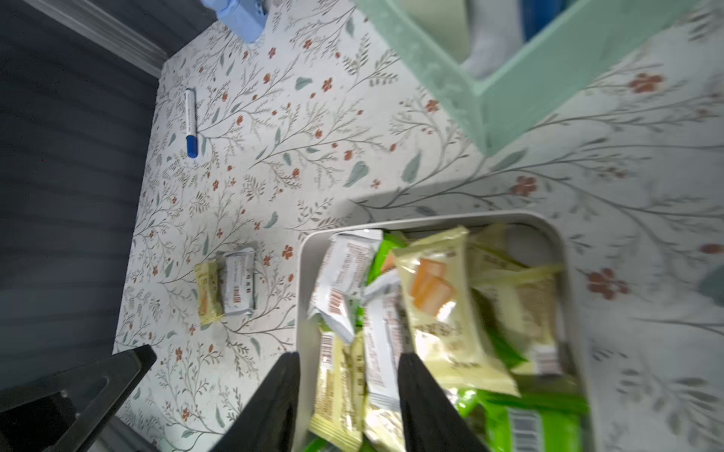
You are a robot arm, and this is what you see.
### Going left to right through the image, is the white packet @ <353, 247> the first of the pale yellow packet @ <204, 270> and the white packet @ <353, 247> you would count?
no

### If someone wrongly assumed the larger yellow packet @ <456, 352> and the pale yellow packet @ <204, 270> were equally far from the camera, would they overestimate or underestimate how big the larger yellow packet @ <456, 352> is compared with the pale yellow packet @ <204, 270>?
overestimate

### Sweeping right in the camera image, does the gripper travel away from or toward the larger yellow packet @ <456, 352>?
toward

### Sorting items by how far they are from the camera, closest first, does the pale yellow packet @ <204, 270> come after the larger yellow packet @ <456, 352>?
yes

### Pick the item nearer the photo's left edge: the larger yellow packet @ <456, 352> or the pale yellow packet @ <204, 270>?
the pale yellow packet

